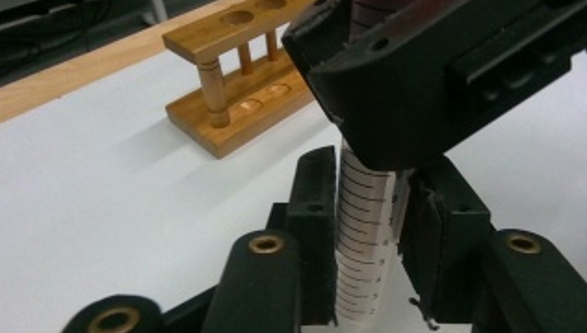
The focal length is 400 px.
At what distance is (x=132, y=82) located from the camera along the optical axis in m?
0.380

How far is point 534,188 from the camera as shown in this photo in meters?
0.258

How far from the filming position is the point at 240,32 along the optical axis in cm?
25.7

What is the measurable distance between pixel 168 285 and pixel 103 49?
34.0 centimetres

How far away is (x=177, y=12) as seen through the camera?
1.947 m

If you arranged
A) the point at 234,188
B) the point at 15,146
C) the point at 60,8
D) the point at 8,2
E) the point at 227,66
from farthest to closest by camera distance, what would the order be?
the point at 60,8
the point at 8,2
the point at 227,66
the point at 15,146
the point at 234,188

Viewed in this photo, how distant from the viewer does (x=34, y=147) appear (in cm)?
32.4

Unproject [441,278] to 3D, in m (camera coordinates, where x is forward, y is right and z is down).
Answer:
(0.077, 0.029, 0.022)

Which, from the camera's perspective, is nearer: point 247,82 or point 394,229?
point 394,229

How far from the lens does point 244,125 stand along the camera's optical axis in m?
0.304

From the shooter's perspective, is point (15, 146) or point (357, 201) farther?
point (15, 146)

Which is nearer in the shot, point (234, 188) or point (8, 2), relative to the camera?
point (234, 188)

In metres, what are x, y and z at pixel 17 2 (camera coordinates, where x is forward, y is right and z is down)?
(1.468, -0.936, -0.558)

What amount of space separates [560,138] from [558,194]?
6.2 centimetres

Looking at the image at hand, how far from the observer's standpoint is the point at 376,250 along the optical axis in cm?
9.8

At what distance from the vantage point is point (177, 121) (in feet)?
1.063

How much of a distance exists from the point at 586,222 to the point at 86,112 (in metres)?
0.381

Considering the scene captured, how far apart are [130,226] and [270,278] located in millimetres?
222

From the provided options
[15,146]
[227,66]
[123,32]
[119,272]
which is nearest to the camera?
[119,272]

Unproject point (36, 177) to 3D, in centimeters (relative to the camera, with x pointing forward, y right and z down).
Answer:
(30.0, -18.0, 0.8)

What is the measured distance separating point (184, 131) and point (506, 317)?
289mm

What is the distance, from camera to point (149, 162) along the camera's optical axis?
0.302 meters

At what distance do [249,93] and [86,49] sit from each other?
5.497 feet
